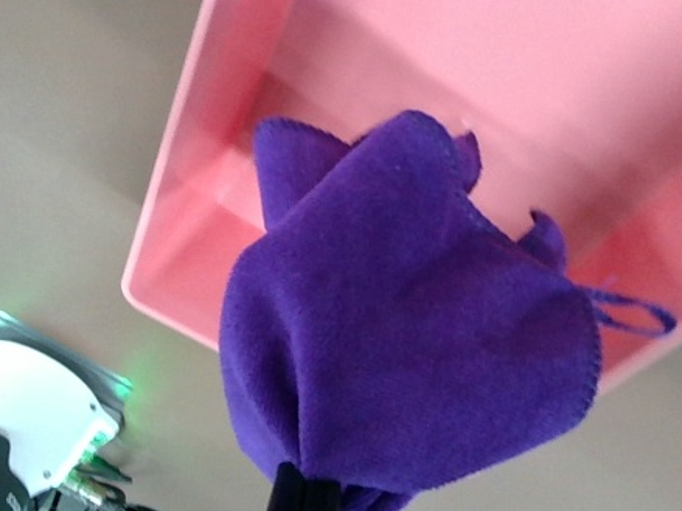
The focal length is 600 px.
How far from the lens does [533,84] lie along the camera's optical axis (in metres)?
0.30

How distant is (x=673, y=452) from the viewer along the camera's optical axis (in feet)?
1.48

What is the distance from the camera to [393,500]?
0.16 m

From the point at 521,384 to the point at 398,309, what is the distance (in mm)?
36

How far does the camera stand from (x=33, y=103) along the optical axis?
0.40 metres

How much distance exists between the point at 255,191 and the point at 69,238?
0.604 feet

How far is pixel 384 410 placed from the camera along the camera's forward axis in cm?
14.4

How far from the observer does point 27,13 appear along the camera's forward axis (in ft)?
1.19

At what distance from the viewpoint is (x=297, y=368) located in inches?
5.74

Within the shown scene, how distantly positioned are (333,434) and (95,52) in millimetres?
314

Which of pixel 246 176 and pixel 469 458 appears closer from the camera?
pixel 469 458

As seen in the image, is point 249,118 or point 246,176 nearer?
point 249,118

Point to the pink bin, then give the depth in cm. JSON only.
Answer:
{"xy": [187, 170], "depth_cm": 31.7}

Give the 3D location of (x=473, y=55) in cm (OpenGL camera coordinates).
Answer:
(6.6, 10.0, -30.2)

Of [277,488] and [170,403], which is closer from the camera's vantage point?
[277,488]

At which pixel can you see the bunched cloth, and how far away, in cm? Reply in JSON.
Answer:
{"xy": [396, 326], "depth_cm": 15.1}

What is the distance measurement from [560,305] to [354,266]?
0.180 feet

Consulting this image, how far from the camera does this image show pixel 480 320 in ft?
0.50

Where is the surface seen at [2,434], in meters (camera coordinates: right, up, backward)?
(-0.313, -0.165, -0.550)
